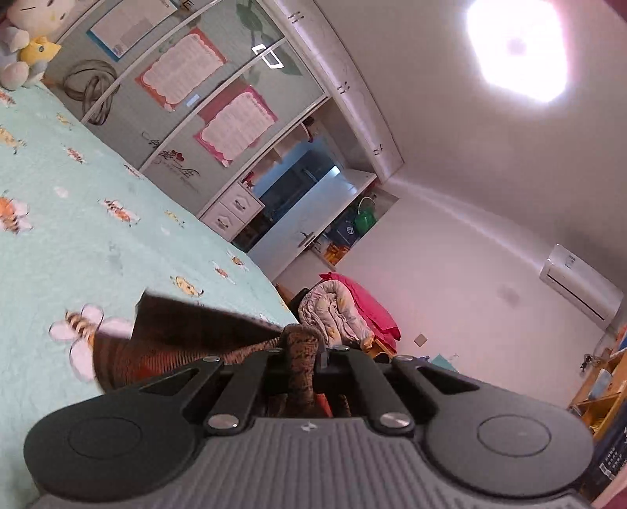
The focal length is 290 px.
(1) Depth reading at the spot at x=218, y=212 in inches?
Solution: 99 inches
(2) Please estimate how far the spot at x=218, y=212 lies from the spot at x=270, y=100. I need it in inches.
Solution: 43 inches
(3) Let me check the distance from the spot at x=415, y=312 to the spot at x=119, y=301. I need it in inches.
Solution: 91 inches
